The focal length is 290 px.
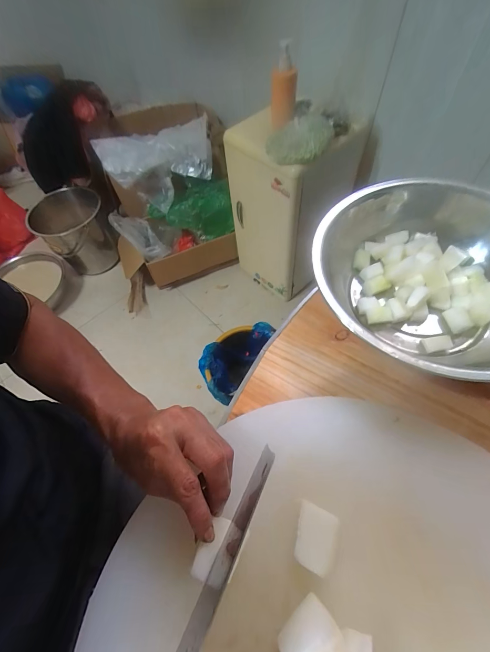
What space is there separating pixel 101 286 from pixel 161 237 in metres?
0.401

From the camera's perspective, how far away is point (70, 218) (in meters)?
1.334

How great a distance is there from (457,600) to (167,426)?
0.865 ft

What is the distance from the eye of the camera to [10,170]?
5.637 feet

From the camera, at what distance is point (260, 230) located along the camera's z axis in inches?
49.80

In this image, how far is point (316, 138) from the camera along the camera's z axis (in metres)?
0.751

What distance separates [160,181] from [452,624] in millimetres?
1441

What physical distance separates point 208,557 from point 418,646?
0.166 metres

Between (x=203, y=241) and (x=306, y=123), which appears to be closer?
(x=306, y=123)

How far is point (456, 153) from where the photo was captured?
90.5cm

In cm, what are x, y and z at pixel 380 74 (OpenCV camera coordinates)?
(45.2, -83.6, 97.6)

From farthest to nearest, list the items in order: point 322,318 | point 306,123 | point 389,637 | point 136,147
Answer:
point 136,147, point 306,123, point 322,318, point 389,637

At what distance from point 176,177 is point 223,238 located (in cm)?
30.6

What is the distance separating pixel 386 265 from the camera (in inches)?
15.94

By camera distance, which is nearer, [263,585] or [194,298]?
[263,585]

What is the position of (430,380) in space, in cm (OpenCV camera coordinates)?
(21.6, 6.3, 34.2)

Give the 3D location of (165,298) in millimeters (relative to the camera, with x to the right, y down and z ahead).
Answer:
(-361, -125, 1330)

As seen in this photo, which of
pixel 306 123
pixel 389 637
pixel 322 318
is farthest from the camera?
pixel 306 123

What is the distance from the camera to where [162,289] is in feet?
4.373

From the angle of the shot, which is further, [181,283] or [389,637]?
[181,283]

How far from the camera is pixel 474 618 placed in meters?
0.222

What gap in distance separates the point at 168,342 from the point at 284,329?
0.941 m

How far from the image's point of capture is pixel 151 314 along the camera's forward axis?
1.299 meters
